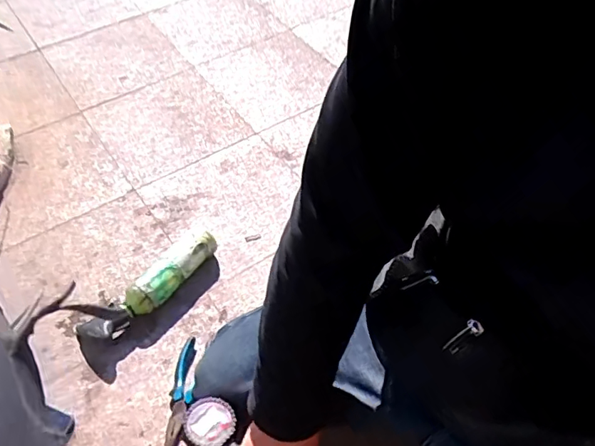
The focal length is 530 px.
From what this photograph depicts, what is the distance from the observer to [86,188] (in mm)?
1103

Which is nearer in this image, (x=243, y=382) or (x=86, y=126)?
(x=243, y=382)

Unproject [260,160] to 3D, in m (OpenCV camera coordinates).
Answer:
(-0.084, -0.140, 1.204)

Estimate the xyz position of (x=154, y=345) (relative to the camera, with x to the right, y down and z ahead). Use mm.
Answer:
(-240, 205, 901)

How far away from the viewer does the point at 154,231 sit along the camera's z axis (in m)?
1.059

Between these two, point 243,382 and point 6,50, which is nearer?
point 243,382

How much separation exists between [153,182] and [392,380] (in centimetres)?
74.1

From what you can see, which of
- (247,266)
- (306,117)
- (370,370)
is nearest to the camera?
(370,370)

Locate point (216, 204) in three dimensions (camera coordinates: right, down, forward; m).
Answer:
(-0.166, -0.038, 1.106)

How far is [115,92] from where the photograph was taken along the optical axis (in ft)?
4.328

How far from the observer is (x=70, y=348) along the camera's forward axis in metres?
0.891

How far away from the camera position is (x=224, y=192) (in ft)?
3.715

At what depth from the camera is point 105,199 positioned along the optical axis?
1.098m

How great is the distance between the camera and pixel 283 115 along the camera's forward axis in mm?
1326

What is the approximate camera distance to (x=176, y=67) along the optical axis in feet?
4.728

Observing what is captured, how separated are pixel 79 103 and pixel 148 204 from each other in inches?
14.33

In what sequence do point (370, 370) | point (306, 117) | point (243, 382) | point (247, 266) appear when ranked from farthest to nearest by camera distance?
point (306, 117)
point (247, 266)
point (243, 382)
point (370, 370)

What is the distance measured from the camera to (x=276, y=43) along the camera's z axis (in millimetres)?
1545

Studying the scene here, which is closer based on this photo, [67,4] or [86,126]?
[86,126]

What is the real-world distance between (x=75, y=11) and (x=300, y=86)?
698 millimetres

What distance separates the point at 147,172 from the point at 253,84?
1.324 ft

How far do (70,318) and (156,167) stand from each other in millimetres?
386

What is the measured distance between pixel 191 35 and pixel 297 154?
59.9 cm
